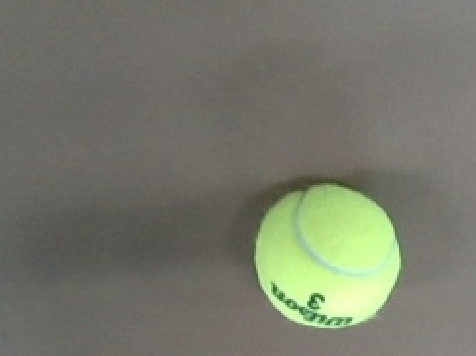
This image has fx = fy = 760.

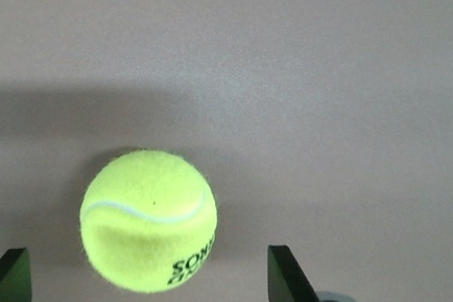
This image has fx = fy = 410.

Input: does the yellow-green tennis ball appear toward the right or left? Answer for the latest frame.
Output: left
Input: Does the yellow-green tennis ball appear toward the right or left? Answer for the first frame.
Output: right
